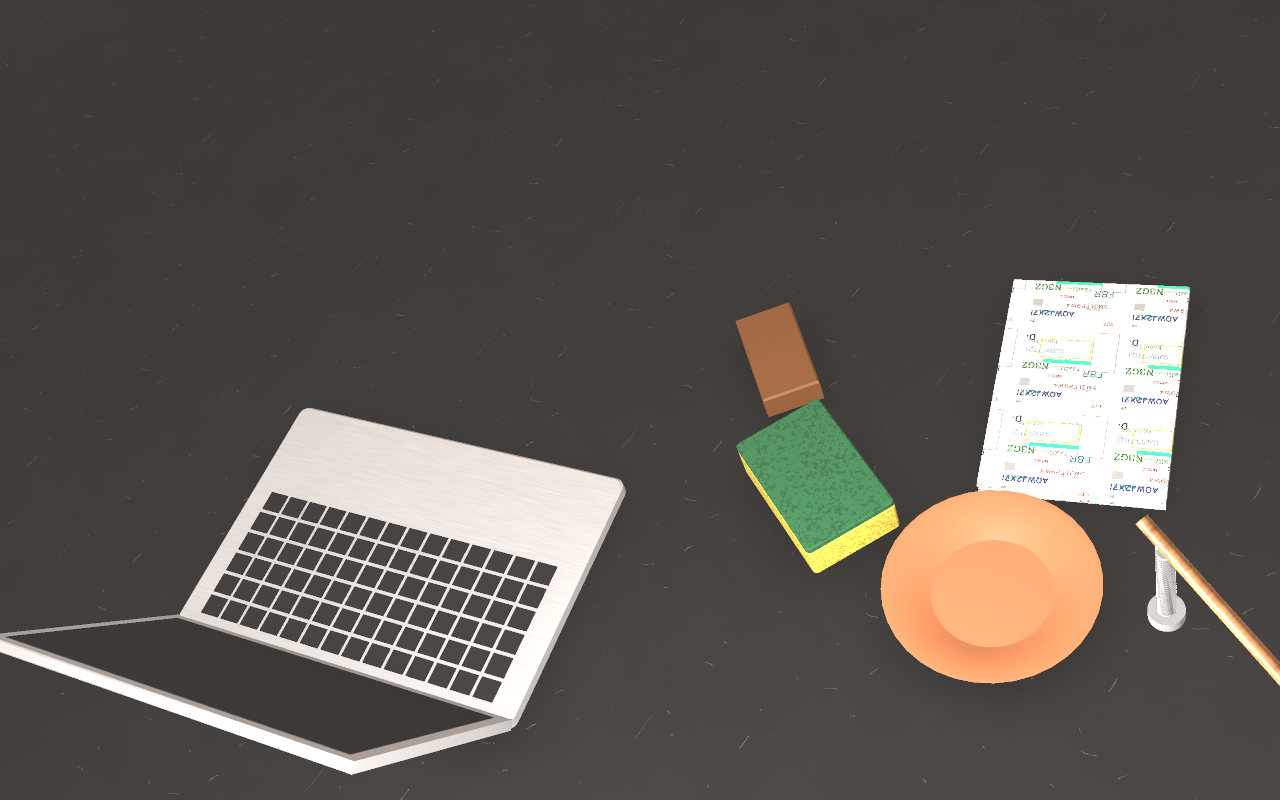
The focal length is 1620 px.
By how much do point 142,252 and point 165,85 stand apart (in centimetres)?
23.2

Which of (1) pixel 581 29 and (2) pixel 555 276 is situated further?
(1) pixel 581 29

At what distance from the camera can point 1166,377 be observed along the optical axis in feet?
3.711

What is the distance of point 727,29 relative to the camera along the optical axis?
1.476 m

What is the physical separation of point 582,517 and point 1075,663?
0.367m

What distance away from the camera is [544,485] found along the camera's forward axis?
3.997 feet

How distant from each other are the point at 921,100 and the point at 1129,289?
0.903 ft

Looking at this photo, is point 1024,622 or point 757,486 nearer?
point 1024,622

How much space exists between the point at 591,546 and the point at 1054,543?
1.072 ft

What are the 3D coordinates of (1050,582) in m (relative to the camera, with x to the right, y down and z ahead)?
(0.272, 0.121, 1.071)

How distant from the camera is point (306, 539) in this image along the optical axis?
1.248 metres

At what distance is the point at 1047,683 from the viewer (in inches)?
40.79

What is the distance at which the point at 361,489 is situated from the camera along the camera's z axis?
1263 millimetres

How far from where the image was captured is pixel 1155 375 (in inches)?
44.66

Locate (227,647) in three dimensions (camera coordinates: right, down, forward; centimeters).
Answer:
(-29.7, 17.8, 116.3)

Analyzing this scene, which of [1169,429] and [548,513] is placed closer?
[1169,429]

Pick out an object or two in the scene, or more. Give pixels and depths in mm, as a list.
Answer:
- laptop (363, 598): 1201 mm
- sponge (818, 485): 1126 mm

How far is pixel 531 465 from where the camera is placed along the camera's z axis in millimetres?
1232
